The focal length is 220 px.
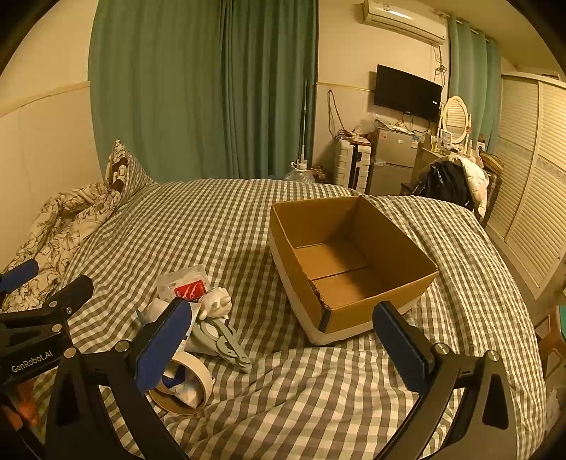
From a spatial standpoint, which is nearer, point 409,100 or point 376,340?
point 376,340

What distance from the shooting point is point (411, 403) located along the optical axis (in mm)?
144

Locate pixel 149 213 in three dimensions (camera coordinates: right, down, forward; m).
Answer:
(-0.378, -0.068, 0.538)

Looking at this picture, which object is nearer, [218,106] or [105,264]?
[105,264]

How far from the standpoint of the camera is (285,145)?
2120 mm

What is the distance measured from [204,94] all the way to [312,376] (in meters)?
1.96

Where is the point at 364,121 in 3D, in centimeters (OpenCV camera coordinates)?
(78.9, -112.0, 179.1)

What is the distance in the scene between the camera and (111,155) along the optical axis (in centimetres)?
52.2

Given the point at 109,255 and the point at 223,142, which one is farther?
the point at 223,142

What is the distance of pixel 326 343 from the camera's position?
0.842ft

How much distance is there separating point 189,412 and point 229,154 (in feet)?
7.50

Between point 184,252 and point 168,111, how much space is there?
115.9 cm

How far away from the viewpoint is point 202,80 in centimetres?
136.3

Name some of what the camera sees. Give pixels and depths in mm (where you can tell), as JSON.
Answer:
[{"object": "suitcase", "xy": [351, 166], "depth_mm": 1673}, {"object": "red label", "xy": [191, 291], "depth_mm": 316}, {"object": "white plush toy", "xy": [215, 302], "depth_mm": 278}, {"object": "louvred wardrobe", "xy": [530, 198]}, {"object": "empty cardboard box", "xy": [346, 261], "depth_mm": 406}, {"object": "small fridge", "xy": [394, 159], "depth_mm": 1612}]

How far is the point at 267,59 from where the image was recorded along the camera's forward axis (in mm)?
1598

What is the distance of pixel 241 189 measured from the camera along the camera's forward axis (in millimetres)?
621

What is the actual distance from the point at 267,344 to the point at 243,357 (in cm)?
4.0

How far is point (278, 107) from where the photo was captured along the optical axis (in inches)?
73.30
